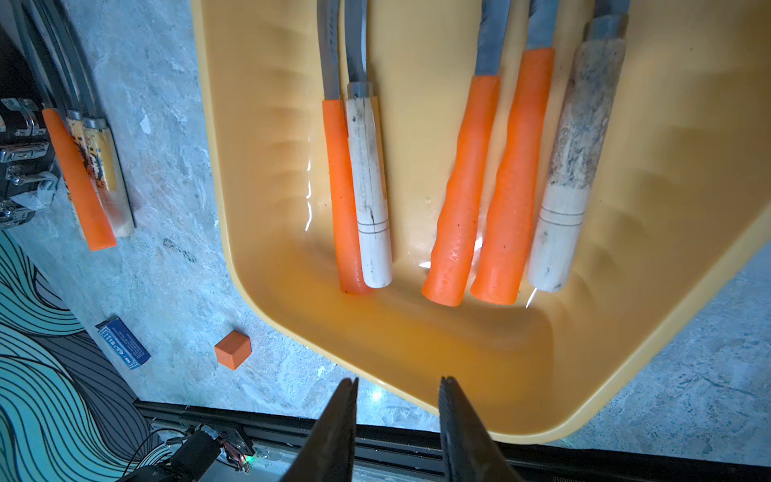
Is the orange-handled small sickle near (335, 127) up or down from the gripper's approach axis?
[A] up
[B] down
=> A
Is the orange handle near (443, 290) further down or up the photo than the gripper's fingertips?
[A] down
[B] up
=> B
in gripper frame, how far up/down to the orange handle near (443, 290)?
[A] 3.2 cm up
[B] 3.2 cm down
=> B
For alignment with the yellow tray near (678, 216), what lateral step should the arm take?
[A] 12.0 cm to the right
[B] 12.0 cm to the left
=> A
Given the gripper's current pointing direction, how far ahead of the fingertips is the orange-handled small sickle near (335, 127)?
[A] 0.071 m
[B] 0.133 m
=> B
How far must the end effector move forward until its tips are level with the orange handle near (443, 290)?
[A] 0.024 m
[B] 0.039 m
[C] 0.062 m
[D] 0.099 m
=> D
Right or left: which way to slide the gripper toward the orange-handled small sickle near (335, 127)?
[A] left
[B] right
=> A
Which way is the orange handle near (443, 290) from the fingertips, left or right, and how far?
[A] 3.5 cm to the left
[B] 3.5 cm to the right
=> B
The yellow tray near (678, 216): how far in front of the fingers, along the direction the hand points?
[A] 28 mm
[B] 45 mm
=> B
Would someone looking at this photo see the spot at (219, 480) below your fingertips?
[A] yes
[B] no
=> A
